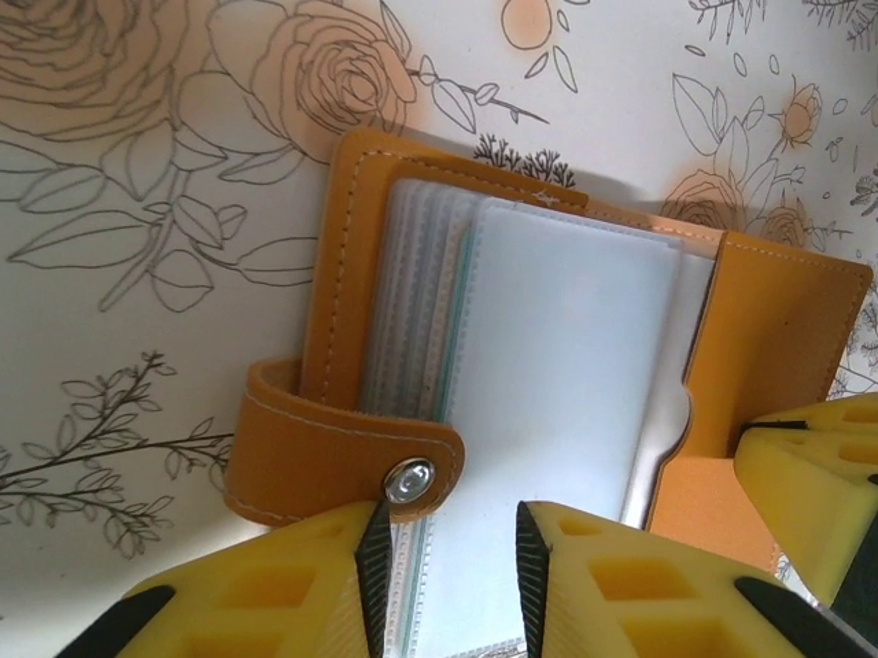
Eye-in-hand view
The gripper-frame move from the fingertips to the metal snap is 0.8 centimeters to the left, 1.0 centimeters up and 0.0 centimeters back.
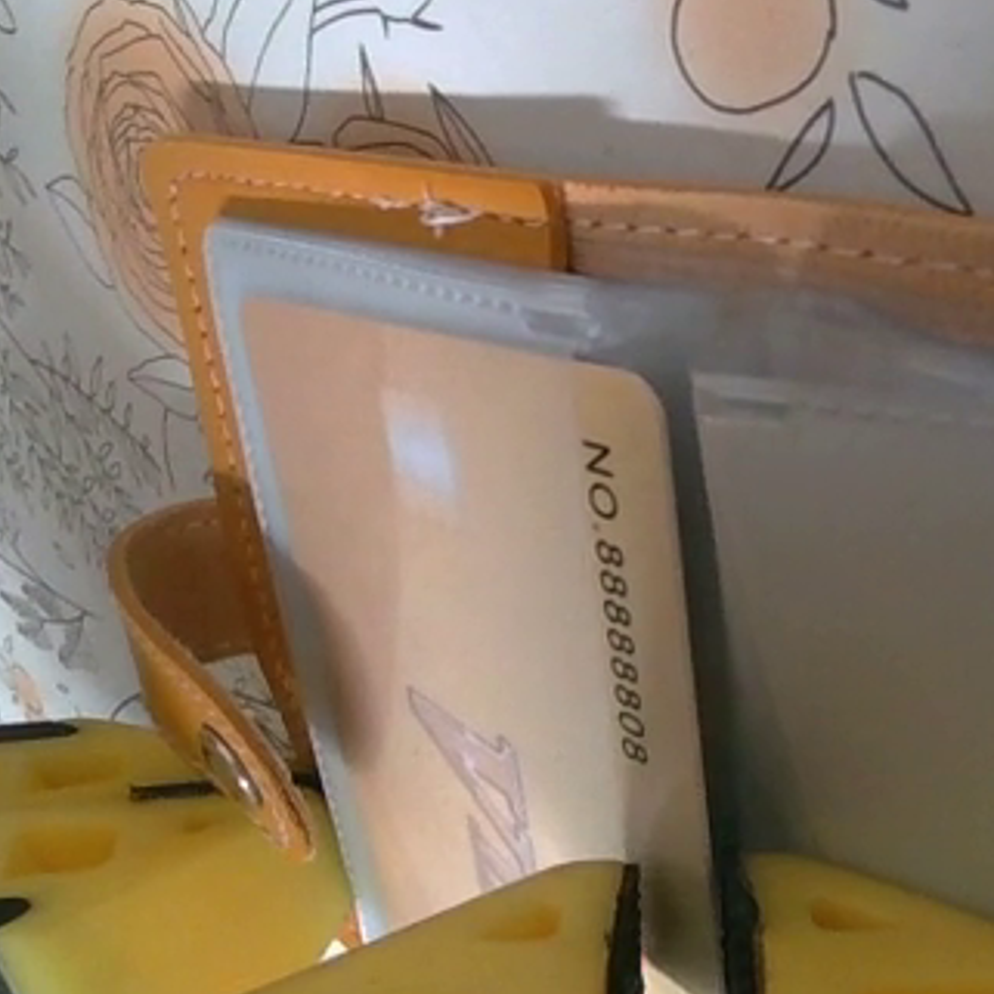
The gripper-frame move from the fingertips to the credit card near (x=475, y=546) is 1.7 centimeters to the left, 2.3 centimeters up and 1.7 centimeters forward.
